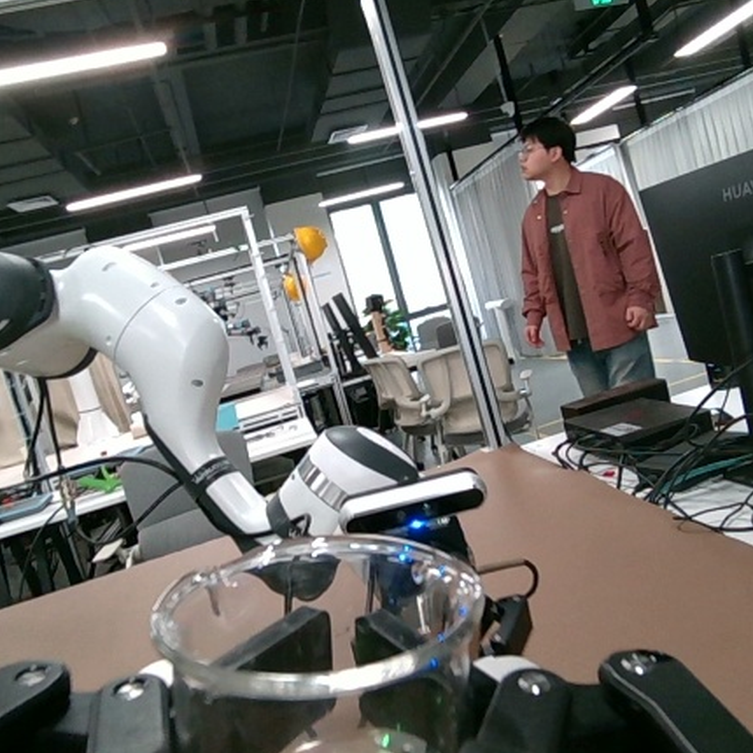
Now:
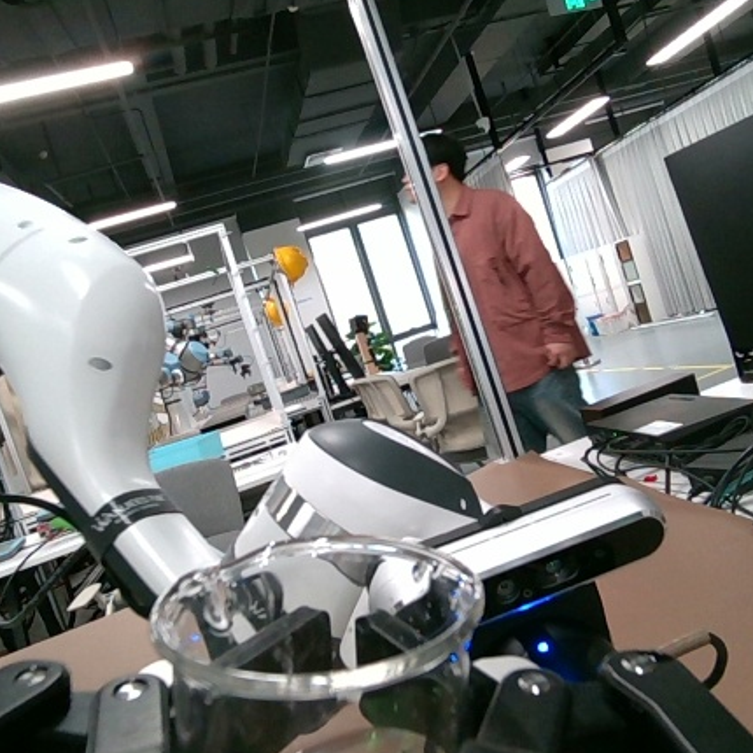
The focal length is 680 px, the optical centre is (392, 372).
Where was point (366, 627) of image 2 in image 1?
moved
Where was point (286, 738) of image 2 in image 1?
on the gripper
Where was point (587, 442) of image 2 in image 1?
[563, 436]
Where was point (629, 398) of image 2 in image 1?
[603, 399]
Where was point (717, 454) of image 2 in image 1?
[662, 456]
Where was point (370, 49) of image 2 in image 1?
[386, 70]
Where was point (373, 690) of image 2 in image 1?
on the gripper
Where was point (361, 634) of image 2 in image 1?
moved
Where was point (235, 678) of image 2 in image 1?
on the gripper
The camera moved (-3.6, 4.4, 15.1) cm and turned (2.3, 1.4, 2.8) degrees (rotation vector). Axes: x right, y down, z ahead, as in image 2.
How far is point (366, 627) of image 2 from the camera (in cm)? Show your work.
In image 1: it moved, so can't triangulate
Depth ≈ 13.4 cm
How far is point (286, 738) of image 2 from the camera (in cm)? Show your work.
In image 1: it moves with the camera, so can't triangulate
Depth ≈ 9.8 cm
